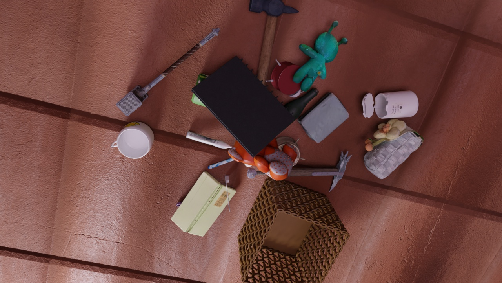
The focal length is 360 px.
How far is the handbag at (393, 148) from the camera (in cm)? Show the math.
Edge pixels: (367, 169), (410, 128)
Actual span ≈ 17.7 cm
Apparent span = √((410 - 367)² + (169 - 128)²) = 59 px
Depth = focal length · actual span / apparent span = 360 · 17.7 / 59 = 108.0 cm
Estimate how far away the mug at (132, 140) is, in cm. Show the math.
Edge pixels: (146, 124), (124, 156)
Actual span ≈ 10.8 cm
Apparent span = √((146 - 124)² + (156 - 124)²) = 39 px
Depth = focal length · actual span / apparent span = 360 · 10.8 / 39 = 99.7 cm
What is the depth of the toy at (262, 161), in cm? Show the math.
Edge pixels: (235, 142), (291, 169)
Actual span ≈ 17.0 cm
Apparent span = √((291 - 235)² + (169 - 142)²) = 62 px
Depth = focal length · actual span / apparent span = 360 · 17.0 / 62 = 98.7 cm
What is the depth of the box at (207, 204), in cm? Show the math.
Edge pixels: (219, 181), (183, 232)
Actual span ≈ 18.7 cm
Apparent span = √((219 - 183)² + (232 - 181)²) = 62 px
Depth = focal length · actual span / apparent span = 360 · 18.7 / 62 = 108.6 cm
